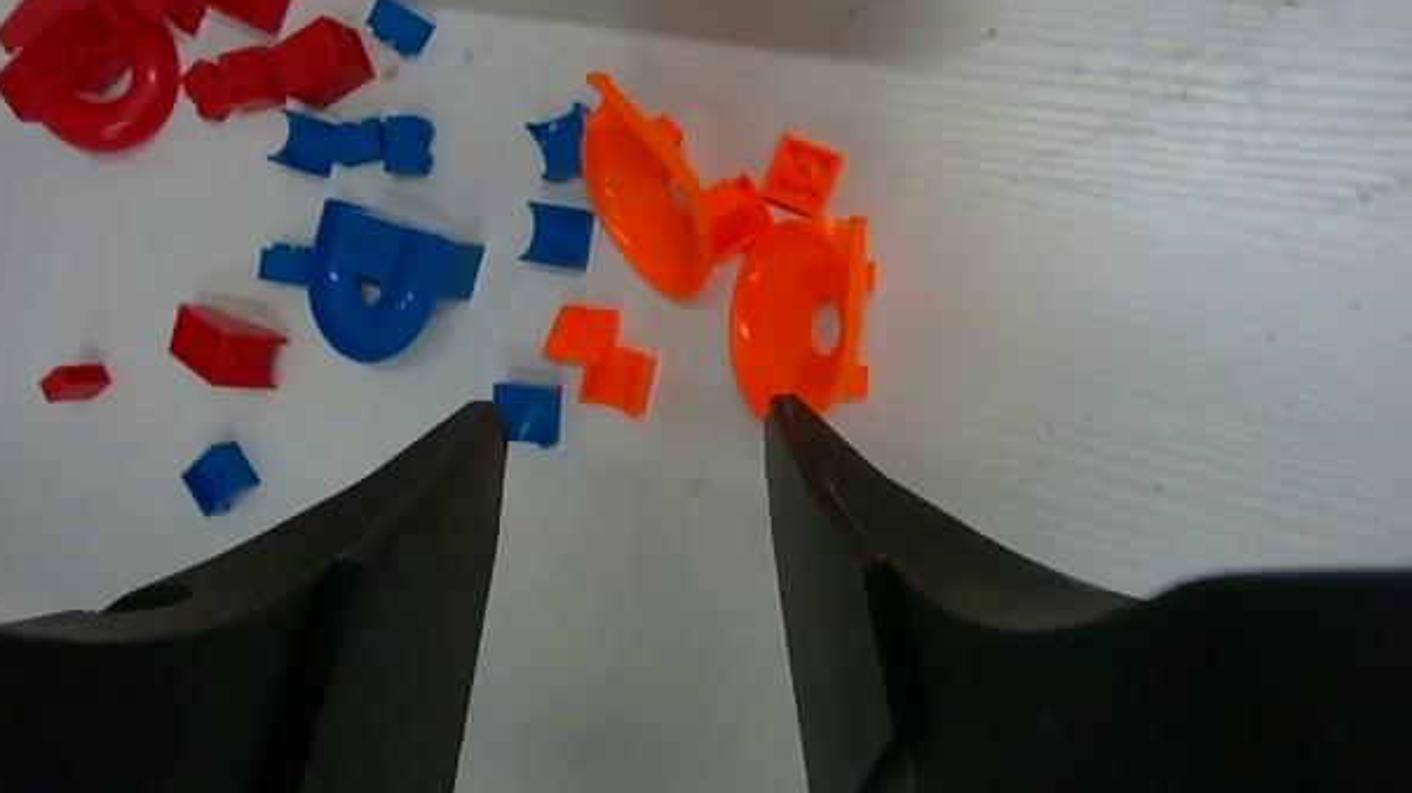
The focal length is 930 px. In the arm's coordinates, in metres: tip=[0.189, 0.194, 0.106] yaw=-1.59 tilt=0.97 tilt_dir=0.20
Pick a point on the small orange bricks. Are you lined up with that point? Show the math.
Small orange bricks: pixel (594, 353)
Where the gripper would land if lowered vertically: (748, 396)
Gap right in the image ≈ -0.039 m
Gap up in the image ≈ 0.011 m
Image right, in the arm's axes = (cos(yaw), sin(yaw)) = (cos(-1.59), sin(-1.59)) = (-0.019, -1.000)
Image up, in the arm's axes = (-sin(yaw), cos(yaw)) = (1.000, -0.019)
Move = gap right · image right + gap up · image up = -0.039 · (-0.019, -1.000) + 0.011 · (1.000, -0.019) = (0.012, 0.039) m
Target = tip + move = (0.189, 0.194) + (0.012, 0.039) = (0.201, 0.233) m
Distance to move = √(0.012² + 0.039²) = 0.041 m
Lined up (within 0.02 m)? 0.041 ≥ 0.02, so no
